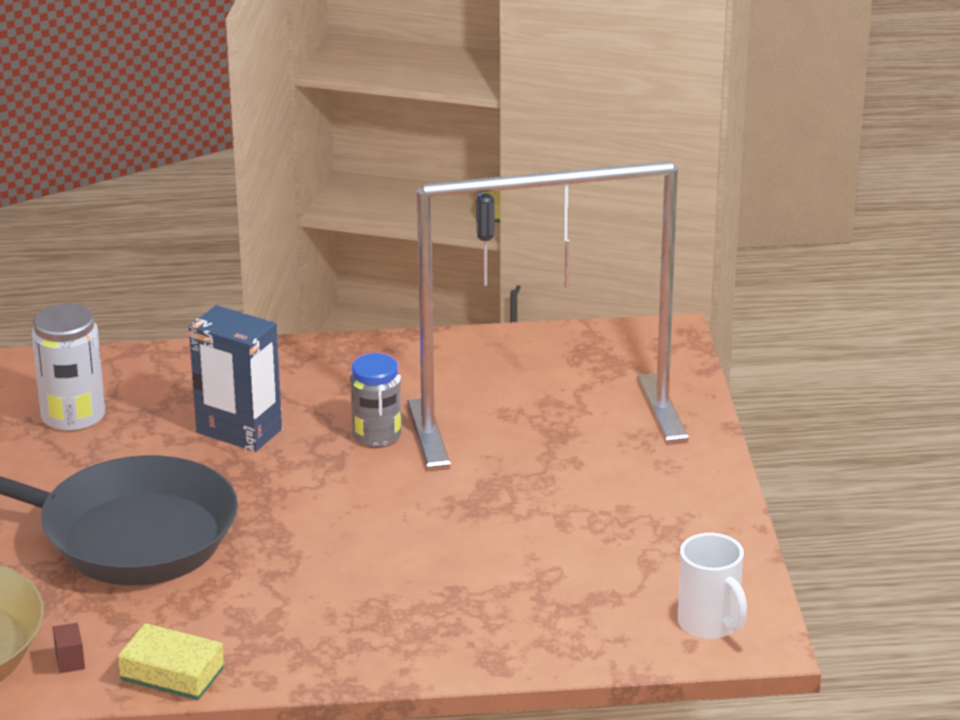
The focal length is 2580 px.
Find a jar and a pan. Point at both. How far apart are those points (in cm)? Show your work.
Jar: at (375, 400), depth ~ 329.9 cm
Pan: at (135, 517), depth ~ 320.4 cm
Gap in the image plane ~ 32.8 cm
Depth gap = 329.9 - 320.4 = 9.5 cm
Total distance = sqrt(gap in the image plane**2 + depth gap**2) = sqrt(32.8**2 + 9.5**2) = 34.1 cm
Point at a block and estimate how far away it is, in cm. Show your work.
Position in the image: (68, 647)
Edges: (64, 624), (72, 670)
Apparent span = sqrt((72 - 64)**2 + (670 - 624)**2) = 47 px
True span ~ 5.4 cm
Distance = focal length * true span / apparent span = 2580 * 5.4 / 47 = 296.4 cm
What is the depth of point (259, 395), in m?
3.304
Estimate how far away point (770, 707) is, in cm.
417.4
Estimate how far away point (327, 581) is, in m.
3.095
